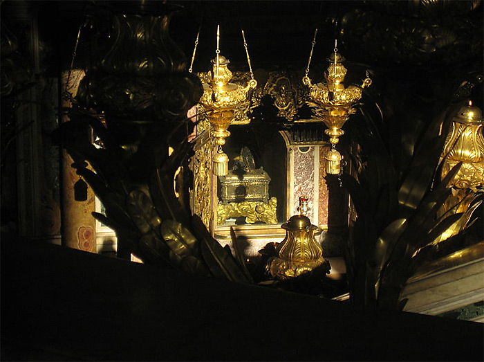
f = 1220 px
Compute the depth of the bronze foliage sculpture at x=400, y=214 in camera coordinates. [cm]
The depth is 417.1cm.
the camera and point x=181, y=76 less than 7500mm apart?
Yes
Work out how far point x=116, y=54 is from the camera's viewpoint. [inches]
Point x=116, y=54 sits about 167.6in away.
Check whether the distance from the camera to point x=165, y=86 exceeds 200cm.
Yes
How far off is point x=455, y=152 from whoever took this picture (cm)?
It's 501.2cm away.
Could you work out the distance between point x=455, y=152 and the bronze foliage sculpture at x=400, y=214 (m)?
About 0.934m.
